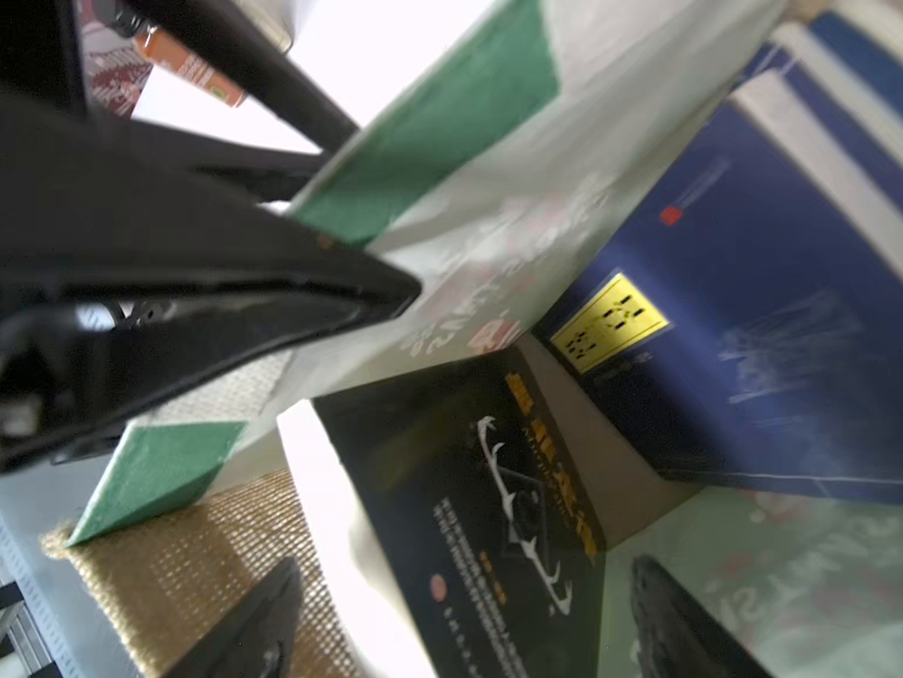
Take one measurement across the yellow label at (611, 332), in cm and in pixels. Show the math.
Real span ~ 3.0 cm
Edge pixels: (584, 305), (626, 348)
Span in the image = sqrt((626 - 584)**2 + (348 - 305)**2) = 60 px
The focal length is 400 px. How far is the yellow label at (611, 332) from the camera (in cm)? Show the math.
Distance from the camera = focal length * real span / span in the image = 400 * 3.0 / 60 = 20.0 cm
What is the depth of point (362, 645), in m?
0.11
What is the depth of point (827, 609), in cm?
13.8
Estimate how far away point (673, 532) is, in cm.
24.4
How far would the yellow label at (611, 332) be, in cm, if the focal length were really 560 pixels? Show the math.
Distance from the camera = focal length * real span / span in the image = 560 * 3.0 / 60 = 28.0 cm
